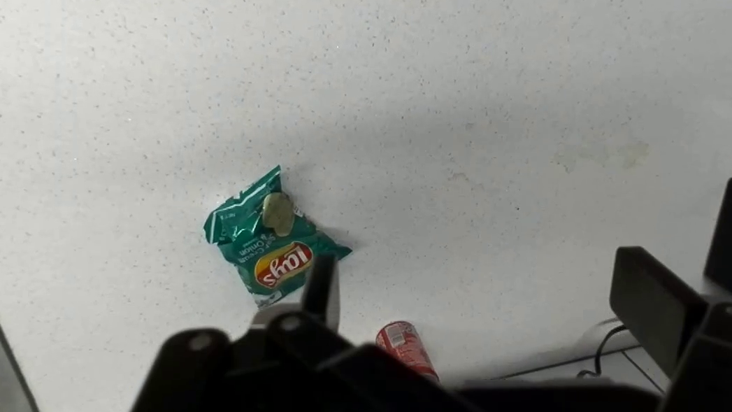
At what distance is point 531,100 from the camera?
0.586m

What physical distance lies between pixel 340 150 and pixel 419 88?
108 mm

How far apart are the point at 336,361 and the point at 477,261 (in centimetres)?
58.8

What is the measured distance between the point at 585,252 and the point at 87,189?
61.4 centimetres

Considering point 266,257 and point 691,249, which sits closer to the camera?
point 266,257

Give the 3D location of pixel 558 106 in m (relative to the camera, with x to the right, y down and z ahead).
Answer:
(0.228, -0.117, 0.597)

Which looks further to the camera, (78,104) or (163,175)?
(163,175)

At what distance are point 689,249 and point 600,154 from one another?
0.800 feet

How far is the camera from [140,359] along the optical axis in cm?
60.8

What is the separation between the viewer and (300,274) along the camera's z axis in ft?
1.824

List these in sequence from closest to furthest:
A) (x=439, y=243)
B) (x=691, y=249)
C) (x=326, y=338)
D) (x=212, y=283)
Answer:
(x=326, y=338)
(x=212, y=283)
(x=439, y=243)
(x=691, y=249)

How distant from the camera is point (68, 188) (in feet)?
1.684

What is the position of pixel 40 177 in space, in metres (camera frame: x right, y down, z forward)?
(-0.315, -0.028, 0.503)

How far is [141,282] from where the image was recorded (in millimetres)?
570

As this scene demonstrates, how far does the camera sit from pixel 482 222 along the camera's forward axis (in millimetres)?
638

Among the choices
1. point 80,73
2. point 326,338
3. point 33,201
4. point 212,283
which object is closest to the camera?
point 326,338

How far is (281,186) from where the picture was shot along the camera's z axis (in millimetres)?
562

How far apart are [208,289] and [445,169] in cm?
30.8

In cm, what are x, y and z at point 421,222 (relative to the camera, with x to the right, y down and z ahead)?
(6.7, 2.1, 61.9)

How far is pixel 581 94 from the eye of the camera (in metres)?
0.598

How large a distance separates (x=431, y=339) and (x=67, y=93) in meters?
0.513

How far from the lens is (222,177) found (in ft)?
1.780

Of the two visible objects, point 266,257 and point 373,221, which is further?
point 373,221
